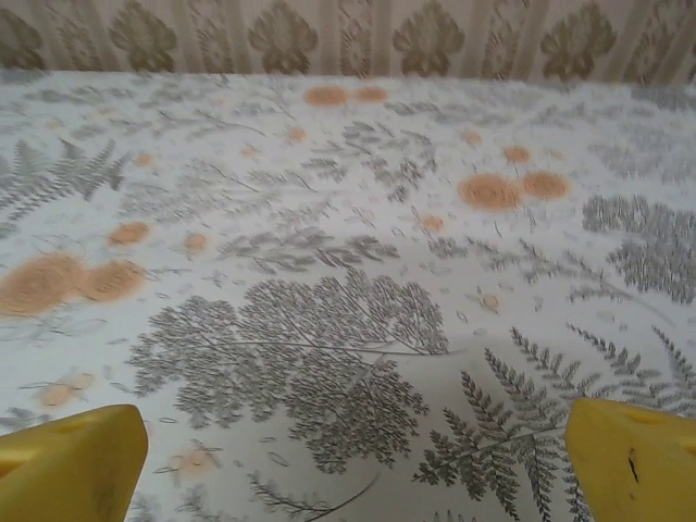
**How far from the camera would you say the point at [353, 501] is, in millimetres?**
About 163 millimetres

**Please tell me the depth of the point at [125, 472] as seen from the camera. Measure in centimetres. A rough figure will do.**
About 9 centimetres

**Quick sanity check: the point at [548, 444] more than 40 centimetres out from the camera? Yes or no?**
No

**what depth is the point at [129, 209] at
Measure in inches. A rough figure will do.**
About 11 inches

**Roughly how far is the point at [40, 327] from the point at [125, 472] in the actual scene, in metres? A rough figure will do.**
About 0.17 metres

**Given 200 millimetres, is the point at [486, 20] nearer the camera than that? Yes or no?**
No

